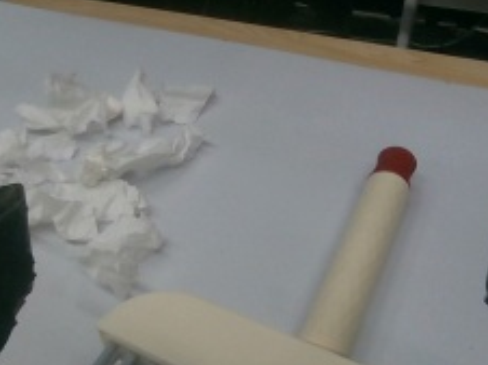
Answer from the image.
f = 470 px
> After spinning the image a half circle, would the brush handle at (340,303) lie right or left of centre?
Left
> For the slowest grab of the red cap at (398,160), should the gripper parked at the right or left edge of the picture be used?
Left
